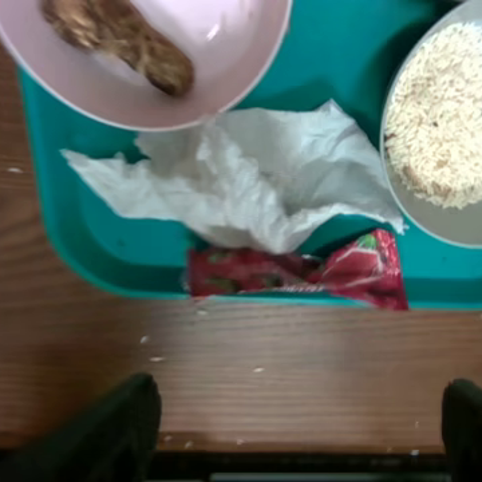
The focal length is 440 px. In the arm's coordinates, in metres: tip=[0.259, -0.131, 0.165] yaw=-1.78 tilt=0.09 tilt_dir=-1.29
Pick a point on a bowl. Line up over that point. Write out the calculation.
Bowl: at (228, 32)
Going straight down, the gripper lands at: (280, 210)
Error right in the picture ~ -0.023 m
Error up in the picture ~ 0.078 m
Picture right, in the arm's axes = (cos(yaw), sin(yaw)) = (cos(-1.78), sin(-1.78)) = (-0.208, -0.978)
Picture up, in the arm's axes = (-sin(yaw), cos(yaw)) = (0.978, -0.208)
Move = error right * picture right + error up * picture up = -0.023 * (-0.208, -0.978) + 0.078 * (0.978, -0.208) = (0.081, 0.006) m
Goal = tip + move = (0.259, -0.131) + (0.081, 0.006) = (0.340, -0.125) m
Distance to move = sqrt(0.081**2 + 0.006**2) = 0.081 m
Lined up before the move (within 0.02 m)? 0.081 >= 0.02, so no
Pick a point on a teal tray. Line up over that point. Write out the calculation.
Teal tray: at (350, 40)
Going straight down, the gripper lands at: (280, 210)
Error right in the picture ~ 0.038 m
Error up in the picture ~ 0.075 m
Picture right, in the arm's axes = (cos(yaw), sin(yaw)) = (cos(-1.78), sin(-1.78)) = (-0.208, -0.978)
Picture up, in the arm's axes = (-sin(yaw), cos(yaw)) = (0.978, -0.208)
Move = error right * picture right + error up * picture up = 0.038 * (-0.208, -0.978) + 0.075 * (0.978, -0.208) = (0.065, -0.053) m
Goal = tip + move = (0.259, -0.131) + (0.065, -0.053) = (0.324, -0.184) m
Distance to move = sqrt(0.065**2 + (-0.053)**2) = 0.084 m
Lined up before the move (within 0.02 m)? 0.084 >= 0.02, so no
